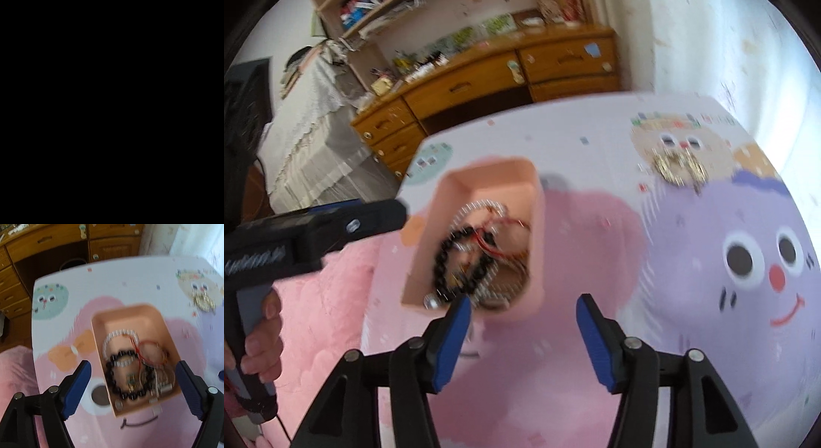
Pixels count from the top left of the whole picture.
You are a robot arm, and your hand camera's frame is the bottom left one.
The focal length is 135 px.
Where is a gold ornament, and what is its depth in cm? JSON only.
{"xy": [203, 301], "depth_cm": 34.7}
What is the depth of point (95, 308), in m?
0.291
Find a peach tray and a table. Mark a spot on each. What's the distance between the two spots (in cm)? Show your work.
Peach tray: at (147, 313), depth: about 27.5 cm
Table: at (154, 431), depth: about 18.9 cm
Offset across the image: about 21.6 cm
Depth offset = 27.5 - 18.9 = 8.6 cm
Total distance = sqrt(offset across the image^2 + depth offset^2) = sqrt(21.6^2 + 8.6^2) = 23.2 cm
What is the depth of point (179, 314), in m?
0.314
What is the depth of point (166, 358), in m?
0.246
